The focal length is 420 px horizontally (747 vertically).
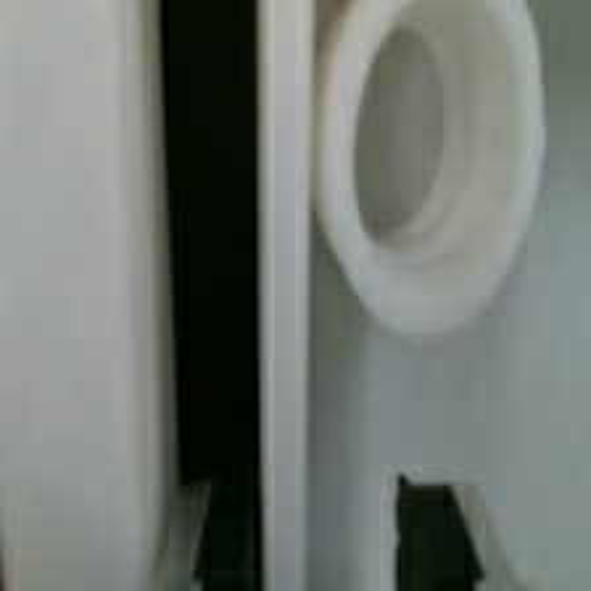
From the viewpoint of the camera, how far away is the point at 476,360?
0.097 m

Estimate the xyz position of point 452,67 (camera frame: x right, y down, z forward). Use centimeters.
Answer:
(2.9, -2.4, 8.1)

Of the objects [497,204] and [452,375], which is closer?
[497,204]

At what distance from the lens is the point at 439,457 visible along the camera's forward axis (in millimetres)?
99

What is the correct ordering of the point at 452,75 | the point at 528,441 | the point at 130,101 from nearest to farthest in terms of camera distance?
the point at 130,101 → the point at 452,75 → the point at 528,441

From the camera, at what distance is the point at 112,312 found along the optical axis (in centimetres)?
6.3

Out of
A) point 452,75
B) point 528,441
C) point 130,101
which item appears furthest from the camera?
point 528,441

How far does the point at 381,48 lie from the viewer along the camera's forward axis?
8.4 centimetres

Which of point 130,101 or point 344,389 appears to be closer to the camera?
point 130,101

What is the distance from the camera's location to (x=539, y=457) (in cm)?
10.3

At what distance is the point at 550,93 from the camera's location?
91 mm

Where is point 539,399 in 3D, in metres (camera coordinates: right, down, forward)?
(0.058, 0.015, 0.101)

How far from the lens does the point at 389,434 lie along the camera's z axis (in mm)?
96

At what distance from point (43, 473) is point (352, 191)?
53 mm

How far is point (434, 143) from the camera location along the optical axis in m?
0.089

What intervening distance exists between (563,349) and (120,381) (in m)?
0.097

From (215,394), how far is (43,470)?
2.9 centimetres

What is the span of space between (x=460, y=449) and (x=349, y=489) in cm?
2.7

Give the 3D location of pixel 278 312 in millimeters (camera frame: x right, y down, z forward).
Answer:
(-3, 2, 64)

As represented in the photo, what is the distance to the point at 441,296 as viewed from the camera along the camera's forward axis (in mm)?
66

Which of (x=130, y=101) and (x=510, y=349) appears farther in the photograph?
(x=510, y=349)

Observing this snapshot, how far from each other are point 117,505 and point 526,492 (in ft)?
0.305

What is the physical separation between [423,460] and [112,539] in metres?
0.067
